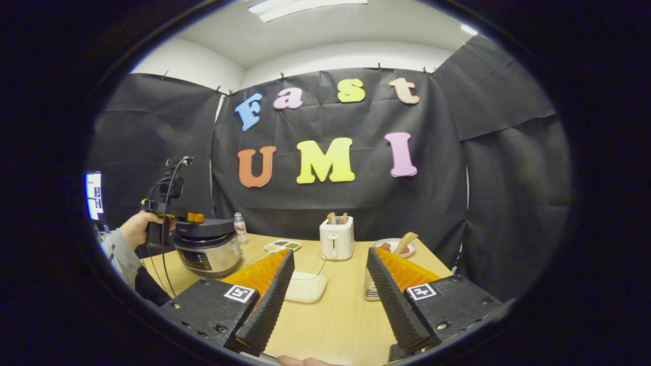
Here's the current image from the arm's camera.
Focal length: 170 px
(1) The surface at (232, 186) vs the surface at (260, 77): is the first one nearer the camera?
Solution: Yep
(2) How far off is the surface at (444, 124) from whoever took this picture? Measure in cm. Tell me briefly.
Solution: About 83.0 cm from the camera.
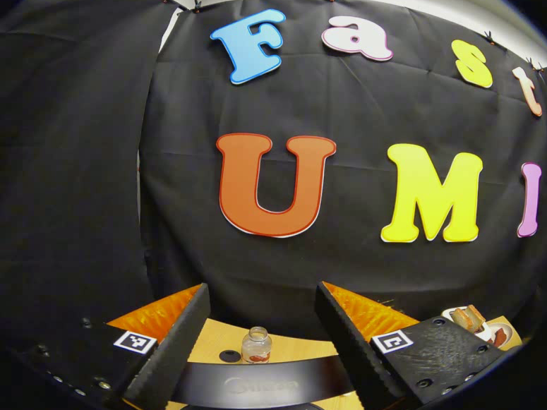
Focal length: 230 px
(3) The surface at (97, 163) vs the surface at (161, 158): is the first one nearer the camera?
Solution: Yep
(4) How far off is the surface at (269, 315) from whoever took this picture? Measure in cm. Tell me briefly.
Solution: About 56.9 cm from the camera.
